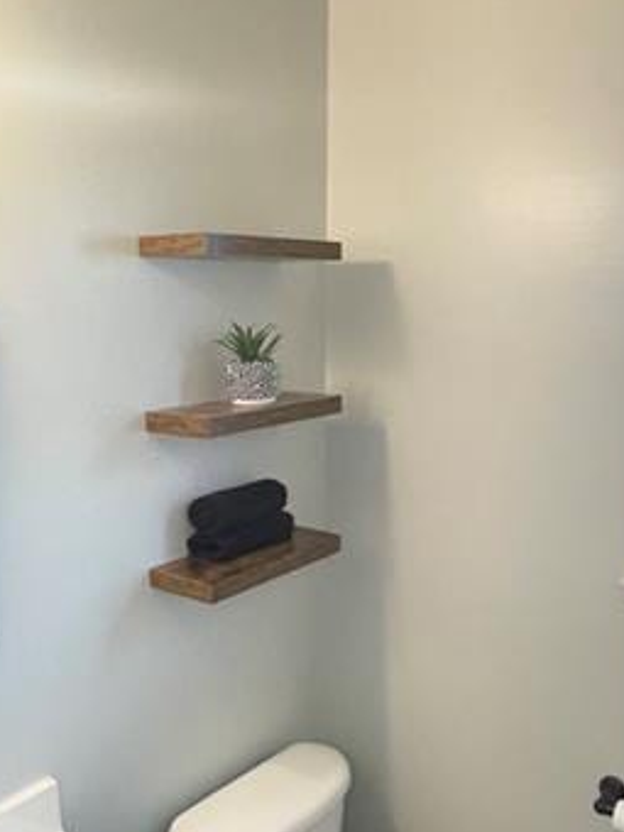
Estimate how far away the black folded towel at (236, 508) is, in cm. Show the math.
Opposite edges: (186, 519), (288, 491)
Actual size: about 20.7 cm
Apparent size = sqrt((288 - 186)^2 + (519 - 491)^2) = 106 px
Focal length: about 870 px
Depth = focal length * actual size / apparent size = 870 * 20.7 / 106 = 169.9 cm
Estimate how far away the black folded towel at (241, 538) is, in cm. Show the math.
Opposite edges: (187, 555), (295, 527)
Actual size: about 21.9 cm
Apparent size = sqrt((295 - 187)^2 + (555 - 527)^2) = 112 px
Depth = focal length * actual size / apparent size = 870 * 21.9 / 112 = 170.1 cm
